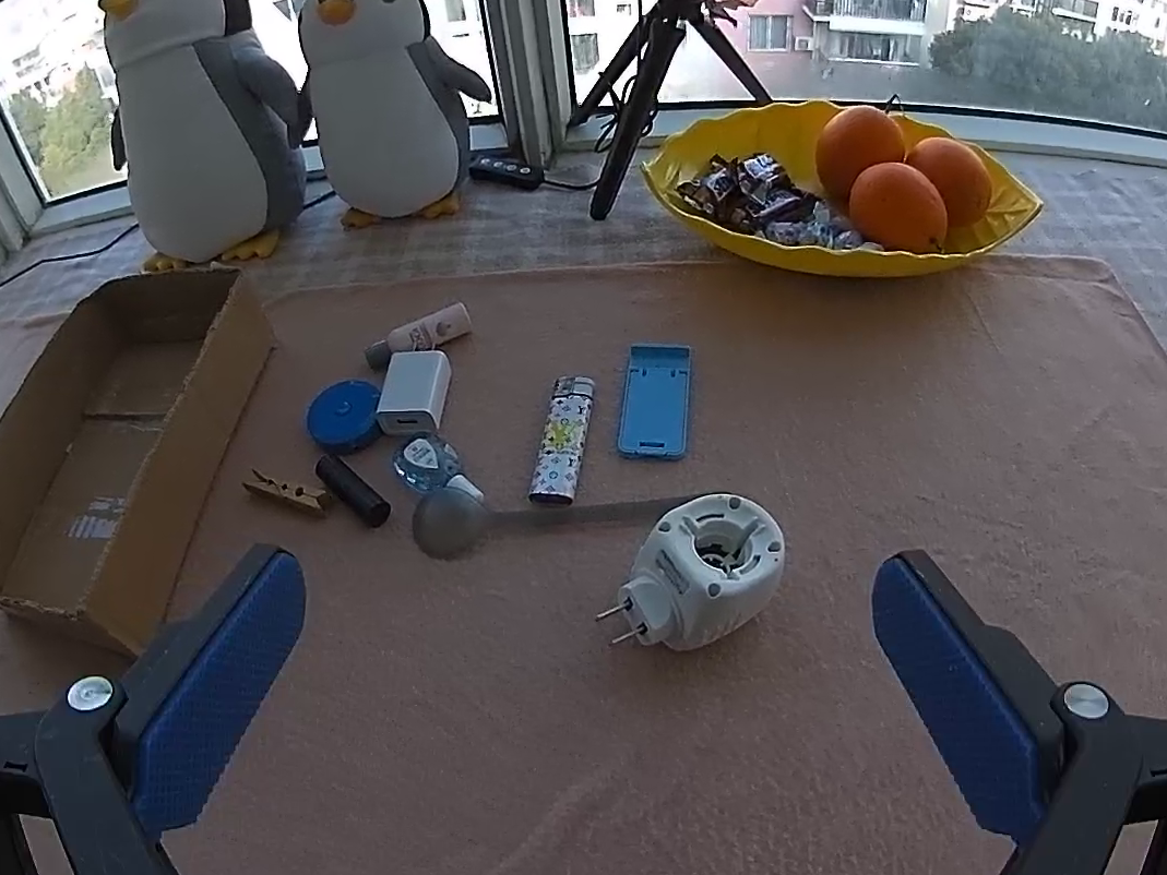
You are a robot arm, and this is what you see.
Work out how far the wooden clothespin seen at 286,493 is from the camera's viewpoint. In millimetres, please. about 348 millimetres
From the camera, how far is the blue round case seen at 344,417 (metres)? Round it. about 0.38 metres
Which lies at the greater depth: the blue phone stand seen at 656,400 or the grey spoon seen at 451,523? the blue phone stand
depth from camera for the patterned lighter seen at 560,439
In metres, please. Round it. about 0.36 metres
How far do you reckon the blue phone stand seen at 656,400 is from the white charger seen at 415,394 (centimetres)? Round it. about 14 centimetres
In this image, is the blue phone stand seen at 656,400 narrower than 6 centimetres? yes
